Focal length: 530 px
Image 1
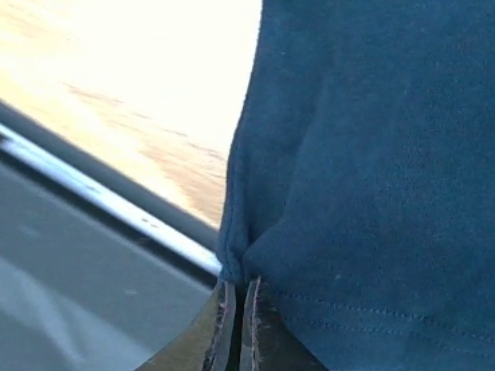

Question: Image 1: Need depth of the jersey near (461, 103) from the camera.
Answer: 0.128 m

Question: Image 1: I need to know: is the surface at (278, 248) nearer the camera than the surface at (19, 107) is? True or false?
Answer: True

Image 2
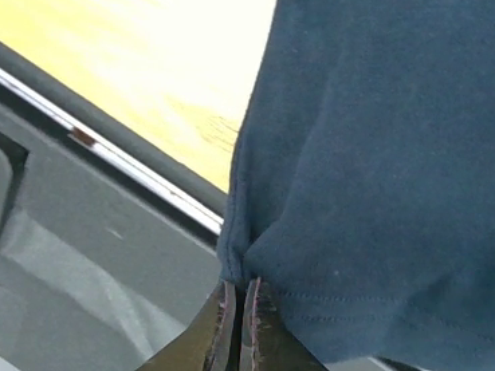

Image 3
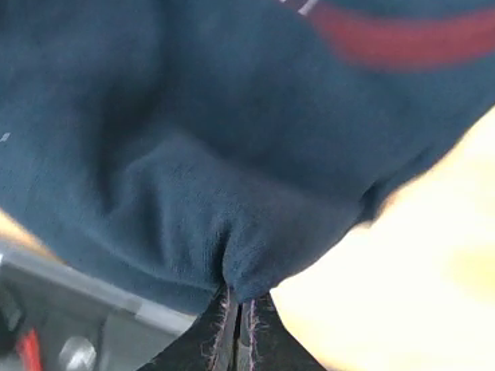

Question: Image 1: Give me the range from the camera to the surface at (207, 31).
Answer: 0.147 m

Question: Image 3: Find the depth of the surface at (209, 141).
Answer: 0.296 m

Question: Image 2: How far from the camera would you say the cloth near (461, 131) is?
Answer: 0.133 m

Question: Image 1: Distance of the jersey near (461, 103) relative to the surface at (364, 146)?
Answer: 0.025 m

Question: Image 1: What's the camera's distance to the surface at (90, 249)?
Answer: 0.189 m

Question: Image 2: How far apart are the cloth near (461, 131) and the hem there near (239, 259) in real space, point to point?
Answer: 0.067 m

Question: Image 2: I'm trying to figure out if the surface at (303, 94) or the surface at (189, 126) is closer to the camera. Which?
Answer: The surface at (303, 94)

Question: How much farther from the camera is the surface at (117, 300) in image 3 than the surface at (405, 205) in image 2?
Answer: 0.234 m

